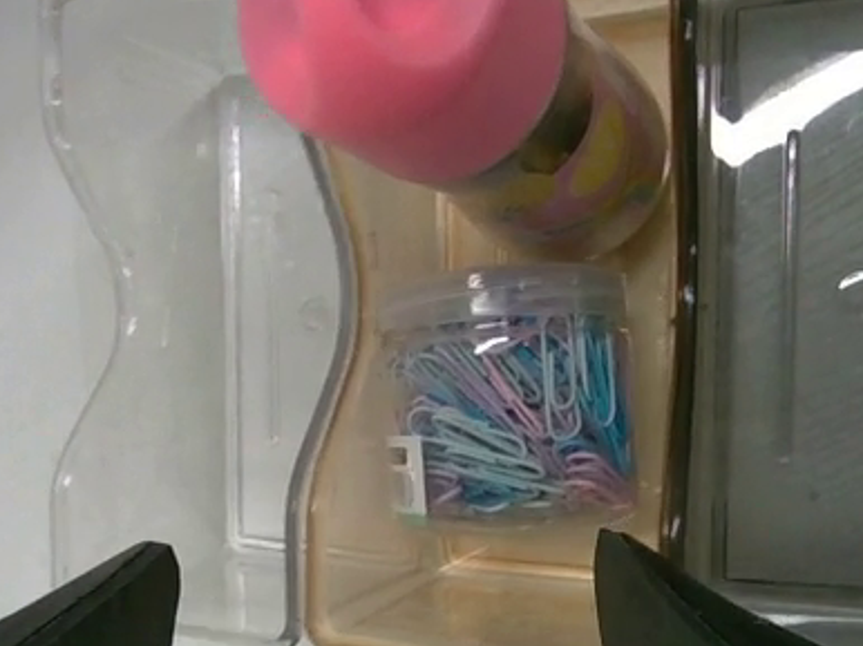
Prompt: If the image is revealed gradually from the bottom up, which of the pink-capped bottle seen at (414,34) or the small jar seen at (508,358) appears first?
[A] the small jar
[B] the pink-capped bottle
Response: [A]

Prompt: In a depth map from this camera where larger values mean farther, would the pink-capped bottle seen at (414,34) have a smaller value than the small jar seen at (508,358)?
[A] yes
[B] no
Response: [A]

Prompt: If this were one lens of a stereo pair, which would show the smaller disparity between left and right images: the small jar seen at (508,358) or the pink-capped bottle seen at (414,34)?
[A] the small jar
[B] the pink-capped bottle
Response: [A]

